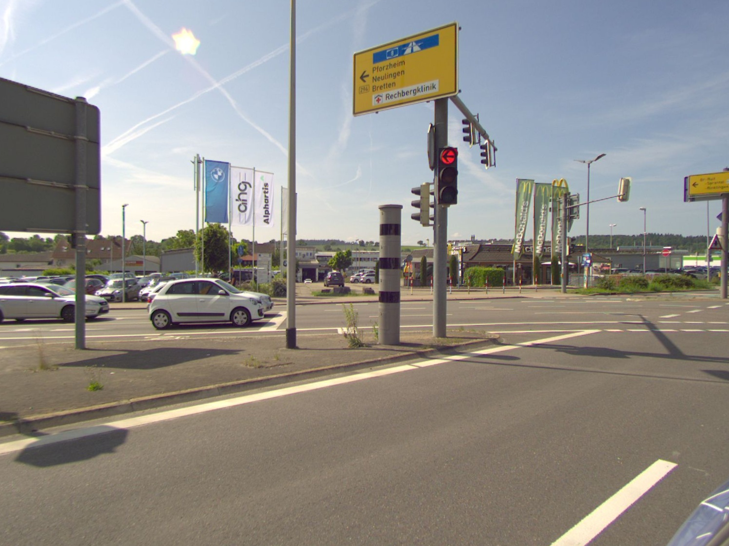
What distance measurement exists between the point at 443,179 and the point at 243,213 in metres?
21.7

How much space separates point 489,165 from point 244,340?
39.3ft

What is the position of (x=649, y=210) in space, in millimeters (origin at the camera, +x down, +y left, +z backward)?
(-6483, -30189, -53718)

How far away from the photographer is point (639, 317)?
49.7 feet

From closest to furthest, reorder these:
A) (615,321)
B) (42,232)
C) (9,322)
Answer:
(42,232), (615,321), (9,322)

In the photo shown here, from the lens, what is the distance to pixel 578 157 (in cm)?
3381

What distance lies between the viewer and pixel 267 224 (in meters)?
31.5

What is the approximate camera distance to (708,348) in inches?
373

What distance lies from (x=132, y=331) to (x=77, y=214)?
5.48 meters

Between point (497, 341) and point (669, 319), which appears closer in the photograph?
point (497, 341)

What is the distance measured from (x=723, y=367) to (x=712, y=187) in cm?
2187

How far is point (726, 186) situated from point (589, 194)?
8.78 metres

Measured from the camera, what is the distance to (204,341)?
10.7m

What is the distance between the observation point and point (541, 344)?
9.77 m

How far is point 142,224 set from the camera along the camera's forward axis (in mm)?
42623

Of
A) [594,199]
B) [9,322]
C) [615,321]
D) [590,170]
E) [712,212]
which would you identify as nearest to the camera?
[615,321]

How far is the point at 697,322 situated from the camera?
45.9 ft

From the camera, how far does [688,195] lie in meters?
26.4

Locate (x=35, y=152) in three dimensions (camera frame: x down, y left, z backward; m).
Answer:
(-2.32, 6.59, -9.18)

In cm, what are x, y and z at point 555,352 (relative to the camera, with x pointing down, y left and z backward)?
(135, -335, -885)

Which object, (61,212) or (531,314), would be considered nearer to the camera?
(61,212)

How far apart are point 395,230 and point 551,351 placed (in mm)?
3454
